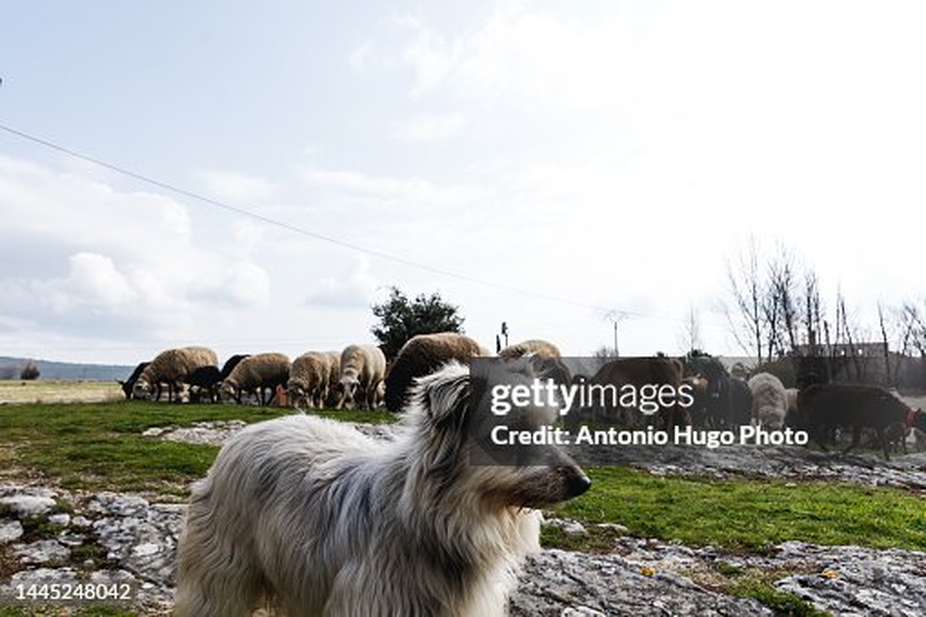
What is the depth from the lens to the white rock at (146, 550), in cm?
662.1
